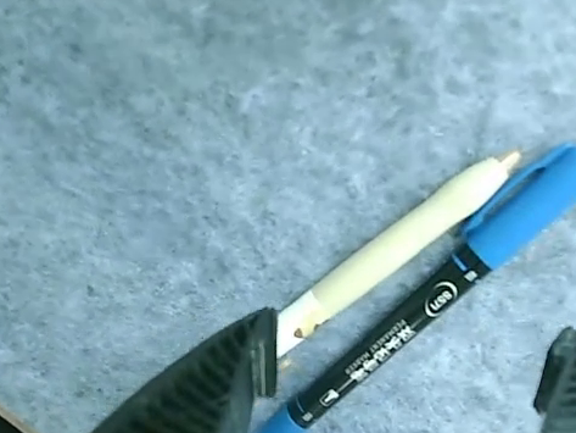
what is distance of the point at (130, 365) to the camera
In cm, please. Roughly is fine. ~17 centimetres
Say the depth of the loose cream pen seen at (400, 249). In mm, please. ~151 millimetres
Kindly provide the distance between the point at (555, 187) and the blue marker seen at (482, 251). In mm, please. ~25 millimetres
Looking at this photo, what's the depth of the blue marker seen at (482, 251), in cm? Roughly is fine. ~15 centimetres
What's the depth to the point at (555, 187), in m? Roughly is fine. ~0.14 metres
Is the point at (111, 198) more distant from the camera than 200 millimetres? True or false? false
